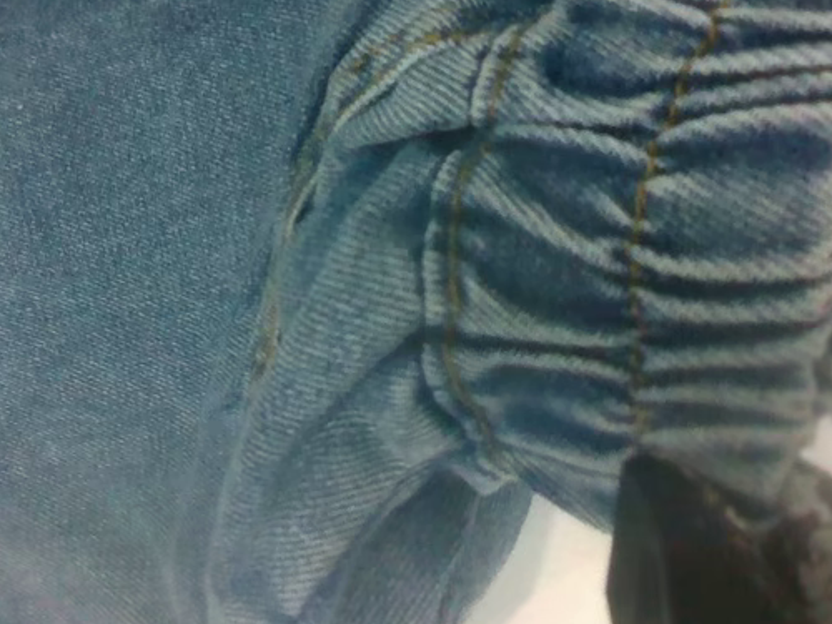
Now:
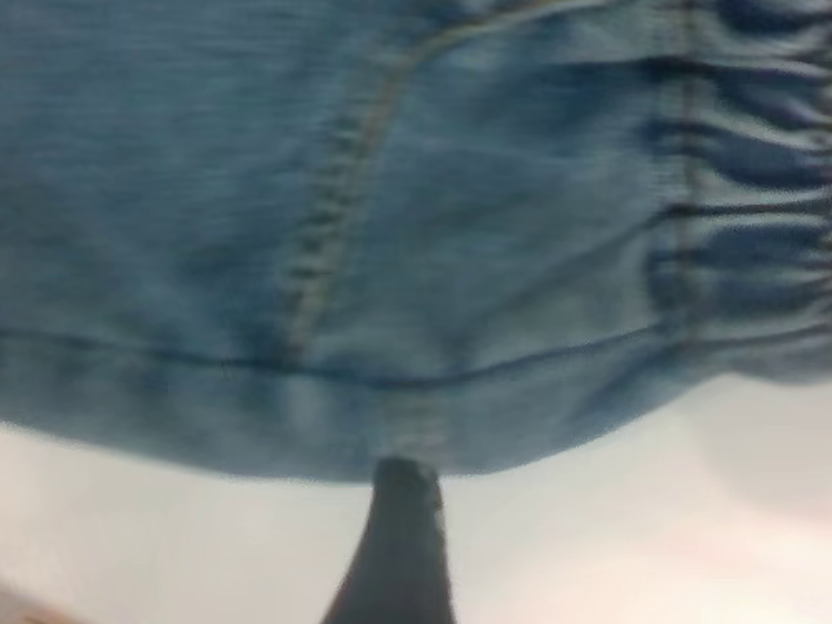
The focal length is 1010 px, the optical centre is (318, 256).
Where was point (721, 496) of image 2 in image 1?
out of view
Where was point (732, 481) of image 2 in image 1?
out of view
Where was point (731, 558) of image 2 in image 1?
out of view
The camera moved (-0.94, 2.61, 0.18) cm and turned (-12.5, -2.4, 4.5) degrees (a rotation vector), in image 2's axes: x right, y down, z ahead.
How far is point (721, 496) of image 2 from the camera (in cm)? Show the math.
Same point in image 1: out of view, so can't triangulate
Depth ≈ 21.9 cm
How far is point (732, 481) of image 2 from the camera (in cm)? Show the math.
Same point in image 1: out of view, so can't triangulate
Depth ≈ 21.7 cm
